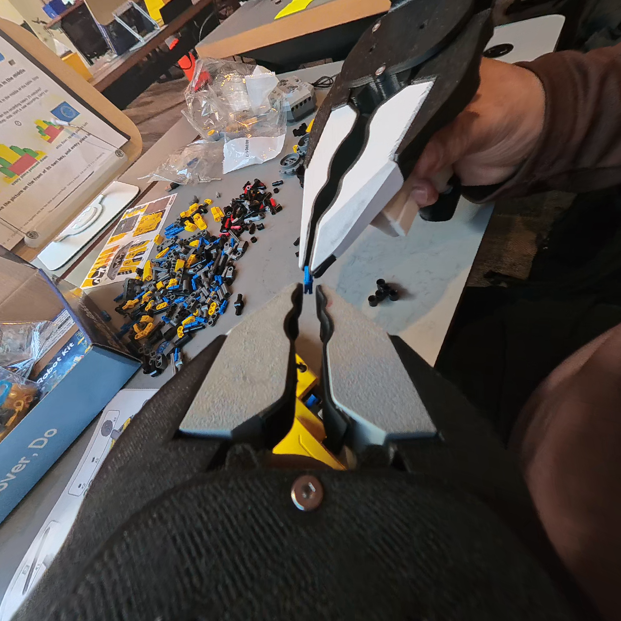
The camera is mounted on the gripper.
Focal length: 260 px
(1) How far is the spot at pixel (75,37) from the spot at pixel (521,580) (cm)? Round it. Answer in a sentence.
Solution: distance from the spot at pixel (75,37) to the spot at pixel (521,580) is roughly 608 centimetres
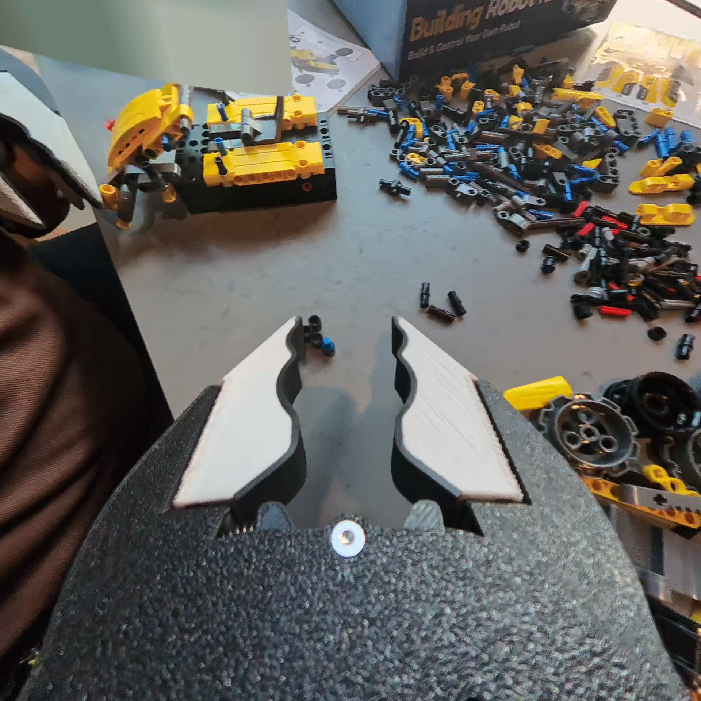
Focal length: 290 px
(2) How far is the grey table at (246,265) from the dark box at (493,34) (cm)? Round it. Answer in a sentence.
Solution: distance from the grey table at (246,265) to the dark box at (493,34) is roughly 29 centimetres
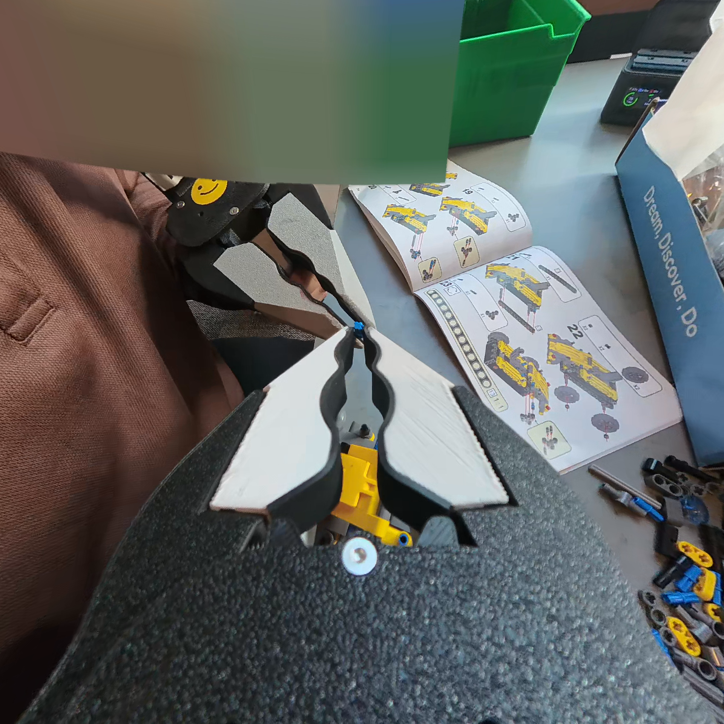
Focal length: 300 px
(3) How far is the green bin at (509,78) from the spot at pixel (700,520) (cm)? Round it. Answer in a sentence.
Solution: distance from the green bin at (509,78) to the spot at pixel (700,520) is roughly 42 centimetres
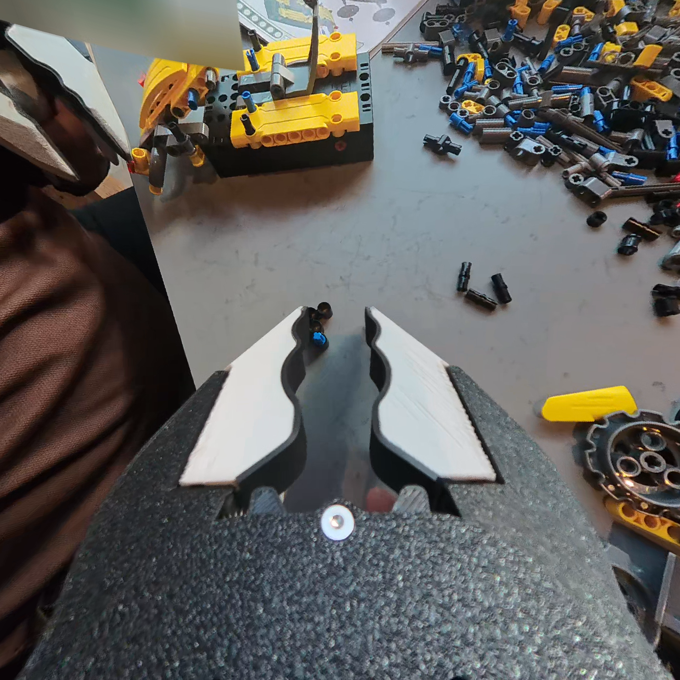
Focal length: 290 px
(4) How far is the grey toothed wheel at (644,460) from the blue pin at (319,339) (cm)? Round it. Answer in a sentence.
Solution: distance from the grey toothed wheel at (644,460) to the blue pin at (319,339) is roughly 14 centimetres
